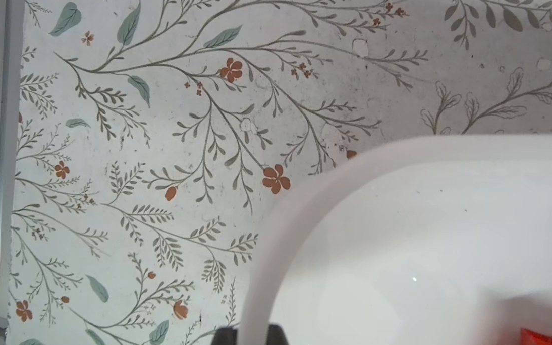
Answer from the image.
deeper object, the spot at 489,289 vs the spot at 356,108 - the spot at 356,108
deeper object, the spot at 202,253 vs the spot at 46,243 - the spot at 46,243
deeper object, the spot at 196,230 vs the spot at 14,248 - the spot at 14,248
Euclidean the spot at 14,248–the spot at 196,230 - 181 mm
distance camera to the spot at 92,216 - 270 mm
